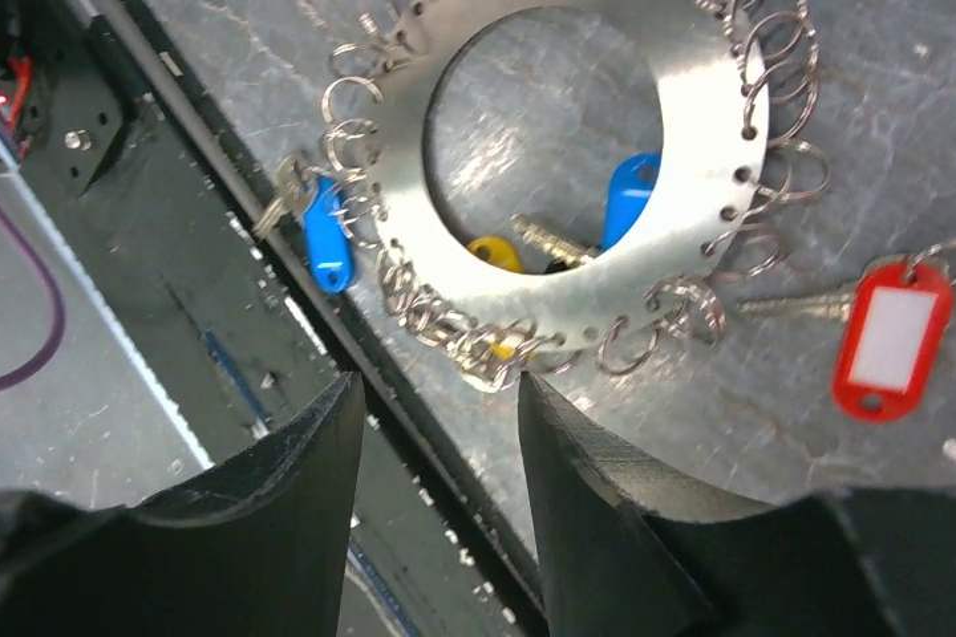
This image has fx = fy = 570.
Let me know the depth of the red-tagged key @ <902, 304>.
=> 6.3 inches or so.
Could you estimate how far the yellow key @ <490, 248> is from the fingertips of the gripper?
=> Approximately 3.2 inches.
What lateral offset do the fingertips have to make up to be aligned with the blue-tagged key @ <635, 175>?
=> 2.4 inches right to line up with the blue-tagged key @ <635, 175>.
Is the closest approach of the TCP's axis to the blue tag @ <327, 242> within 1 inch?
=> nope
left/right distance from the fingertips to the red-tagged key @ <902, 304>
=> 5.1 inches right, roughly.
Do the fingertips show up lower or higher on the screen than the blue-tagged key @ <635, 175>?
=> In the picture, the fingertips appear lower than the blue-tagged key @ <635, 175>.
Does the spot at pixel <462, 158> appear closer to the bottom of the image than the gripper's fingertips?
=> Nope.
